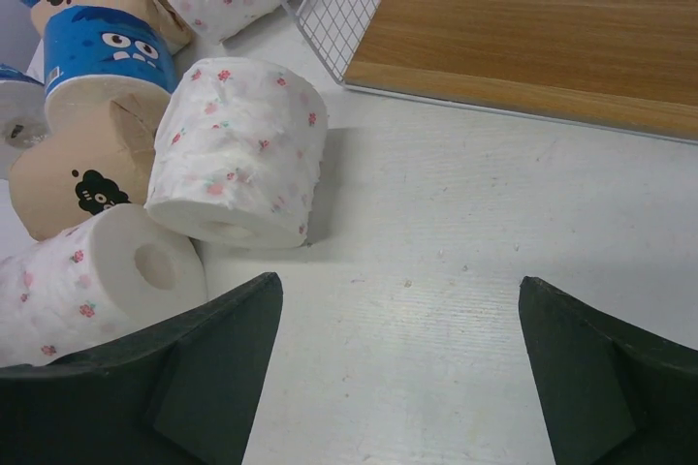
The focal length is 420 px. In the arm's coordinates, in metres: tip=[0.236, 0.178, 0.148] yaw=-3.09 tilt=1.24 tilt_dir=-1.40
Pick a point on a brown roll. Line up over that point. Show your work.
Brown roll: at (80, 173)
Where the gripper would land: (476, 330)
Offset right in the image ~ -0.280 m
Offset up in the image ~ 0.118 m
Image right, in the arm's axes = (cos(yaw), sin(yaw)) = (cos(-3.09), sin(-3.09)) = (-0.999, -0.052)
Image up, in the arm's axes = (-sin(yaw), cos(yaw)) = (0.052, -0.999)
Move = offset right * image right + offset up * image up = -0.280 * (-0.999, -0.052) + 0.118 * (0.052, -0.999) = (0.286, -0.103) m
Target = tip + move = (0.236, 0.178) + (0.286, -0.103) = (0.522, 0.075) m
Distance to move = sqrt(0.286**2 + (-0.103)**2) = 0.304 m
Already lined up (within 0.02 m)? 0.304 >= 0.02, so no
